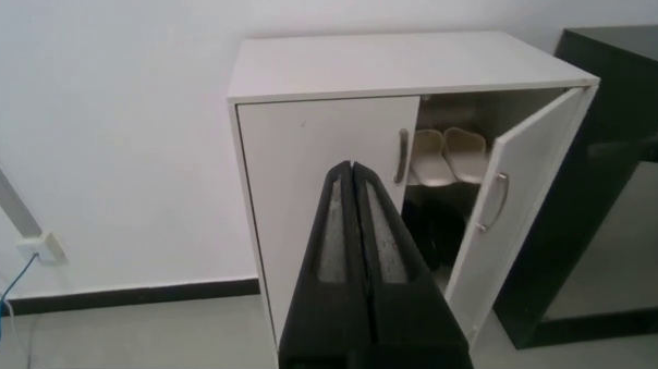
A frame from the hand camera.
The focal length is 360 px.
(1) Where in the image do you see the floor, and how far from the camera (in centimetres)?
Solution: (138, 337), 108.9 cm
